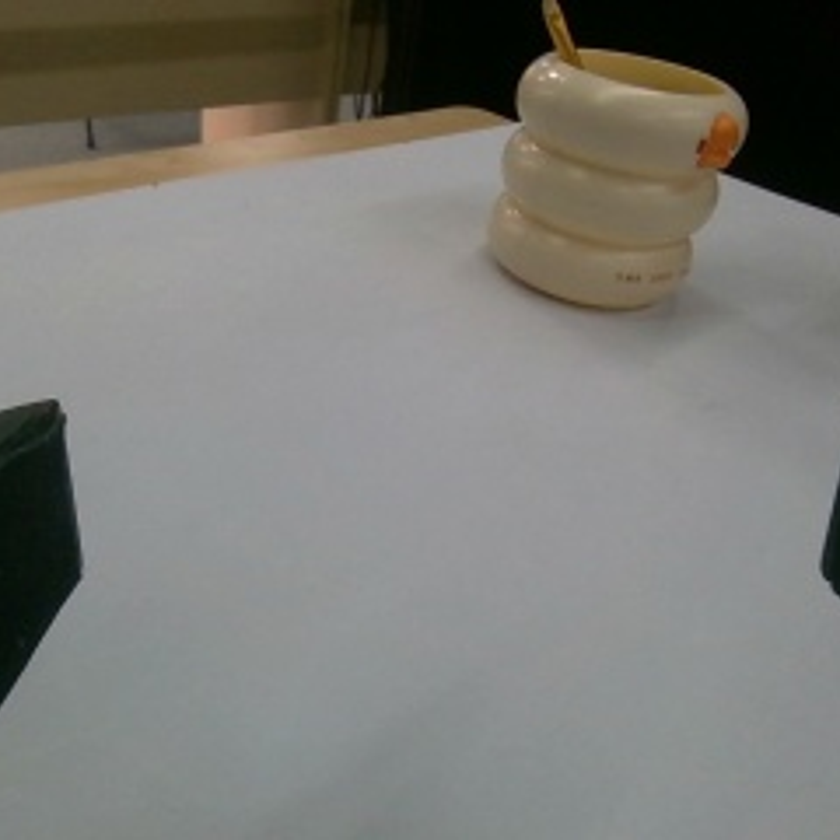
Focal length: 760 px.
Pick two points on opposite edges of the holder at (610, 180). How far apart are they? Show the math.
Actual size ≈ 12.8 cm
Opposite edges: (549, 292), (649, 57)
Size in pixels = √((649 − 549)² + (292 − 57)²) = 255 px
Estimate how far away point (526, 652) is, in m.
0.20
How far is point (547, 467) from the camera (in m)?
0.27
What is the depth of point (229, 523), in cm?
22.5
